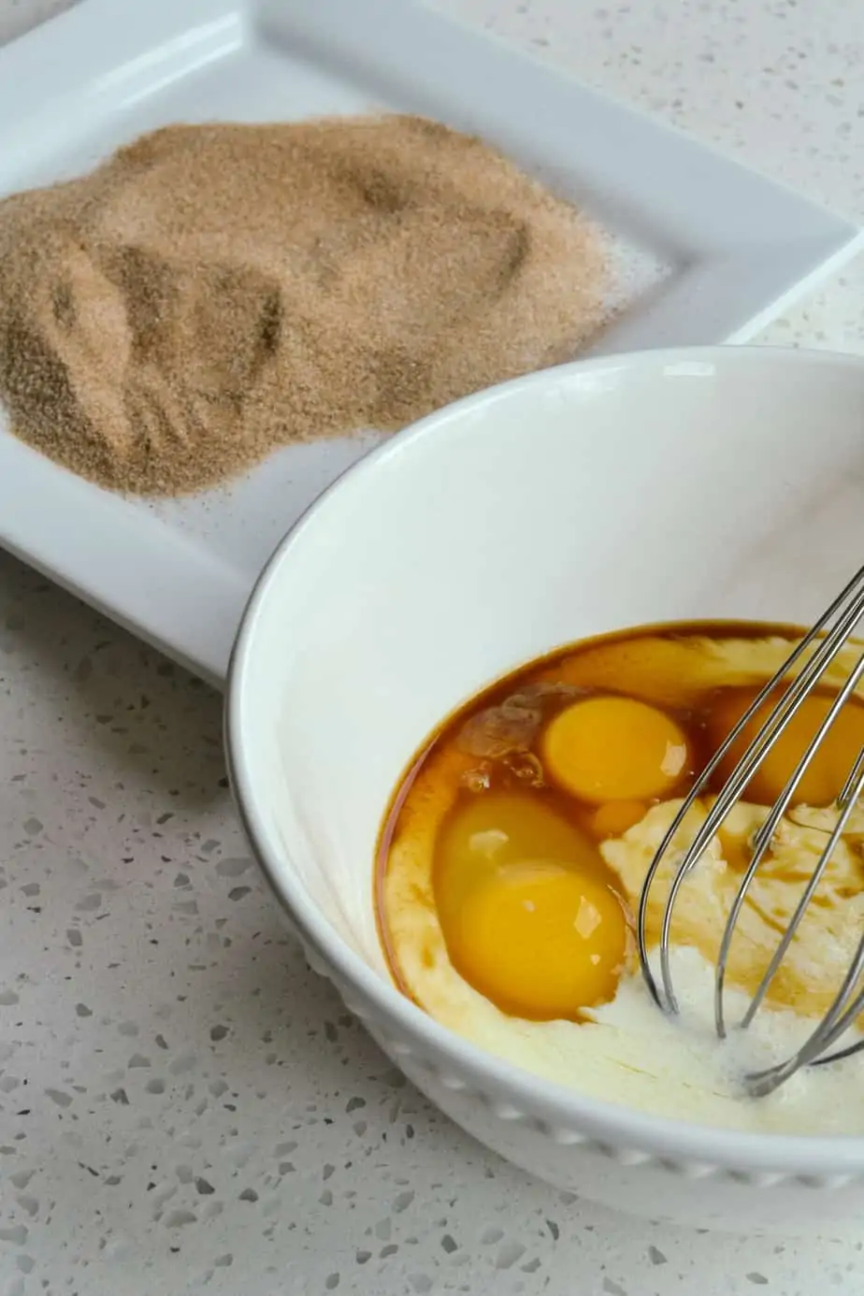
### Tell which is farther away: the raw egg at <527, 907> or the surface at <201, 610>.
The surface at <201, 610>, it's more distant.

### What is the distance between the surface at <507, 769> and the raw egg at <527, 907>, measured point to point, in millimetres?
Looks like 50 mm.

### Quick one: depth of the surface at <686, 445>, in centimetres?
Approximately 57.8 cm.

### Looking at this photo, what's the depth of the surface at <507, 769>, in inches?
The depth is 22.3 in.

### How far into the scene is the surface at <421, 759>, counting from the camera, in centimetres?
It's about 56.9 cm away.

